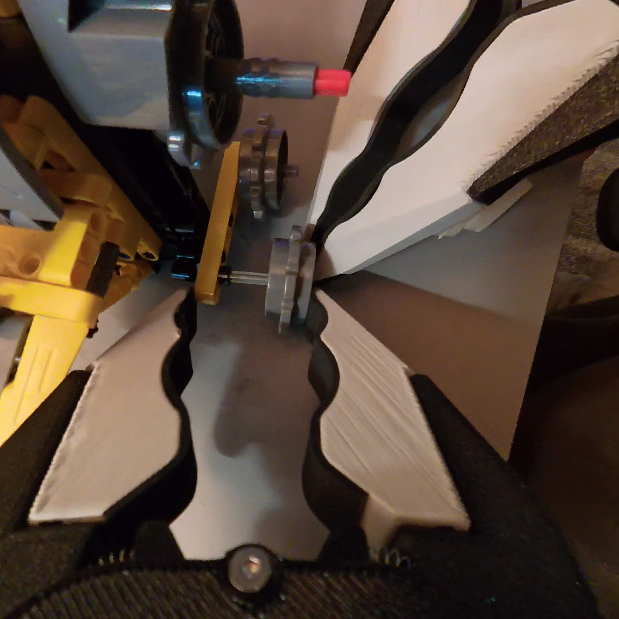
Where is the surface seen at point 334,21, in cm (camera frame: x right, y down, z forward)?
(1.0, -15.0, 21.1)

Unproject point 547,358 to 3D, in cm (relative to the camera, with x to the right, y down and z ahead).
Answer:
(10.6, 2.4, 18.8)

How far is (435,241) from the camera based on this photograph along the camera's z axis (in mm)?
171

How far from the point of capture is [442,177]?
113 mm

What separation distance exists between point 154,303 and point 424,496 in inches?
5.32

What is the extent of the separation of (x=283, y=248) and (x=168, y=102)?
0.239ft

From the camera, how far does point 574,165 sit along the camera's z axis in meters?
0.18

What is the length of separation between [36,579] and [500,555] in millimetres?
70

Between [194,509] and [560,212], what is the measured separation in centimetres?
19.2

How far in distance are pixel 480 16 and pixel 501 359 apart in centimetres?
11.0

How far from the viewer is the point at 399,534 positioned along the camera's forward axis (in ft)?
0.21

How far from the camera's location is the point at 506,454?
0.14m

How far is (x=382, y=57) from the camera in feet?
0.41

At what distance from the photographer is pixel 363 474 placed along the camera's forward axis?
0.07 metres

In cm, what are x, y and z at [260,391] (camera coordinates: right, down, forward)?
(-2.1, 3.4, 14.9)

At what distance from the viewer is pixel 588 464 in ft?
0.48

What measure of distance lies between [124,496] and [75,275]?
2.24 inches

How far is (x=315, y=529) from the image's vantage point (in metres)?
0.13
